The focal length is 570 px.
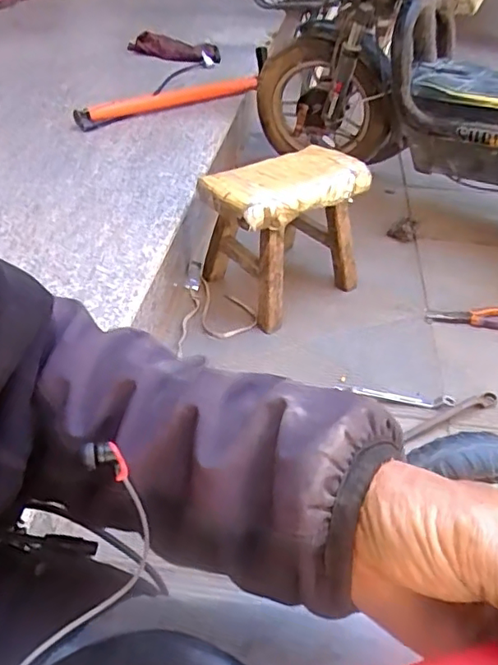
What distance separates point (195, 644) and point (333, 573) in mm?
70

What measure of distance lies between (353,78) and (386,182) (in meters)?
0.29

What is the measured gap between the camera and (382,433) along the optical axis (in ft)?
0.84

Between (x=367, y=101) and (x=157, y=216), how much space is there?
0.66 meters

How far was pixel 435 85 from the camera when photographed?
1.16 m

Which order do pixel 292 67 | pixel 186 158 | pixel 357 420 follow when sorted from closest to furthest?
pixel 357 420, pixel 186 158, pixel 292 67

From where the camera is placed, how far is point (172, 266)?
3.469 ft

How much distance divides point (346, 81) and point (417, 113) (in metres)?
0.24

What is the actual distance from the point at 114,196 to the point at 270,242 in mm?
336

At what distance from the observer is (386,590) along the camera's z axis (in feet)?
0.76

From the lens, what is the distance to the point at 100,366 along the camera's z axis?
0.30 metres

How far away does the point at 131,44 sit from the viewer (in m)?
1.79

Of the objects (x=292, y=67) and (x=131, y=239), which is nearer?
(x=131, y=239)

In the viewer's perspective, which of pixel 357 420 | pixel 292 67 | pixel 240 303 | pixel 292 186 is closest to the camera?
pixel 357 420

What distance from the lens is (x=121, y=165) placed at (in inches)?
46.85

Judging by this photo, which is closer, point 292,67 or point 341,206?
point 341,206

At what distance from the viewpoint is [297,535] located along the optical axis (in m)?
0.23

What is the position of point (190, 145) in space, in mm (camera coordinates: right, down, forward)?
(-134, -427, 1278)

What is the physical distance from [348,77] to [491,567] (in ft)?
4.26

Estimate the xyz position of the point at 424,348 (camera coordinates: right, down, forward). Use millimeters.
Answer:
(322, 29, 1034)

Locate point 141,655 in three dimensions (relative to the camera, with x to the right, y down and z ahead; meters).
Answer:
(-0.046, 0.140, 0.257)

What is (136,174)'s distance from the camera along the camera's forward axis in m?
1.16

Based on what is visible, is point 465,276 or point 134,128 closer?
point 465,276
